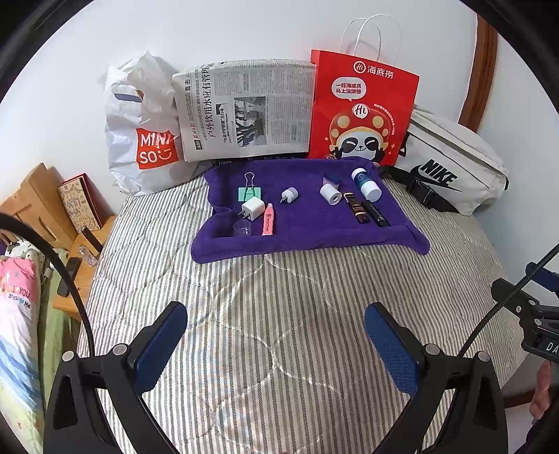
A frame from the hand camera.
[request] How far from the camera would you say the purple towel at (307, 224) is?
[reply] 359 mm
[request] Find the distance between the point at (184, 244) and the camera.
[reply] 337 mm
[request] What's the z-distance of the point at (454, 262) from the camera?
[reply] 312 mm
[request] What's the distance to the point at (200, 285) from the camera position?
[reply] 292 mm
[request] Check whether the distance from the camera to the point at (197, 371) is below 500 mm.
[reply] yes
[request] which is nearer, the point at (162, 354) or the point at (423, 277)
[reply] the point at (162, 354)
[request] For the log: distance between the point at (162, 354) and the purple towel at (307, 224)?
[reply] 313 mm
